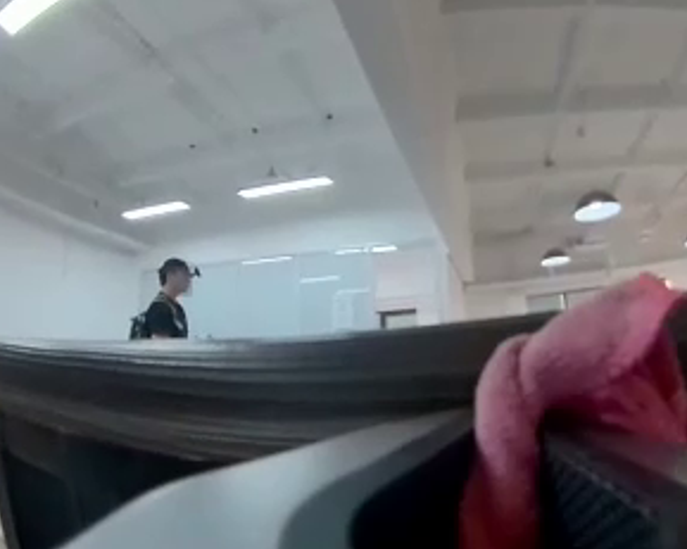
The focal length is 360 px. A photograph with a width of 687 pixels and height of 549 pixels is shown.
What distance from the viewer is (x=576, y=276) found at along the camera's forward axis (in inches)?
223.72

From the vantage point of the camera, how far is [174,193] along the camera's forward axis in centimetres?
580.8

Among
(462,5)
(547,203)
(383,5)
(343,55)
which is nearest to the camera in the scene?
(383,5)

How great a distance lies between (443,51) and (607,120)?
2.493 meters

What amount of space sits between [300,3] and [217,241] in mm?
3990

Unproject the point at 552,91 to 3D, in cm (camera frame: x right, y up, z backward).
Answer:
(224.9, 212.8, -324.4)

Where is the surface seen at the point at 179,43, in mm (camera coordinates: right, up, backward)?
(-1699, 2050, -3125)

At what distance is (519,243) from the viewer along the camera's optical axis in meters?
6.091

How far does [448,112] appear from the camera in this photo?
3.256 meters

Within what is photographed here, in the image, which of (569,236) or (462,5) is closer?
(462,5)

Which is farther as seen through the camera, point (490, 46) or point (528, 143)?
point (528, 143)

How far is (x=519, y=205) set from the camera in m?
5.607

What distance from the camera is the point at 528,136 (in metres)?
4.005

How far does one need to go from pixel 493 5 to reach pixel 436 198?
1699 mm

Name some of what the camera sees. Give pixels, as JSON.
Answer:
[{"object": "cloth", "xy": [571, 360]}, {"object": "handrail", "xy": [200, 381]}]

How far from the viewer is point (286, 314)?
5211 mm

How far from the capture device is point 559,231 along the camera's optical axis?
571.9cm

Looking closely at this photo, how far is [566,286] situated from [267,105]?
569.7 cm
